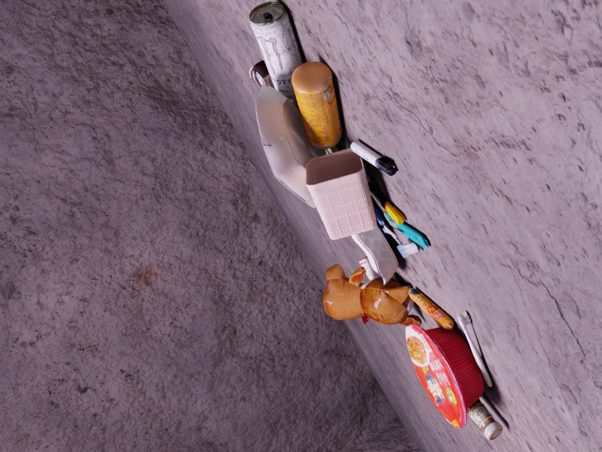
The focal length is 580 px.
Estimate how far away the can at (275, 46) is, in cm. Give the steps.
Opposite edges: (258, 4), (295, 101)
True span ≈ 16.1 cm
Apparent span = √((295 − 258)² + (101 − 4)²) = 104 px
Distance from the camera = focal length × true span / apparent span = 580 × 16.1 / 104 = 89.8 cm
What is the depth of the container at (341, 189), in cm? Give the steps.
Opposite edges: (327, 154), (350, 236)
True span ≈ 13.4 cm
Apparent span = √((350 − 327)² + (236 − 154)²) = 85 px
Distance from the camera = focal length × true span / apparent span = 580 × 13.4 / 85 = 91.4 cm
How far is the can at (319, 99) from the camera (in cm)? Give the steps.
Opposite edges: (308, 61), (327, 148)
True span ≈ 13.5 cm
Apparent span = √((327 − 308)² + (148 − 61)²) = 89 px
Distance from the camera = focal length × true span / apparent span = 580 × 13.5 / 89 = 88.0 cm
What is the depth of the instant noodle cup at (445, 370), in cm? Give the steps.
Opposite edges: (416, 325), (462, 427)
True span ≈ 19.4 cm
Apparent span = √((462 − 416)² + (427 − 325)²) = 112 px
Distance from the camera = focal length × true span / apparent span = 580 × 19.4 / 112 = 100.5 cm
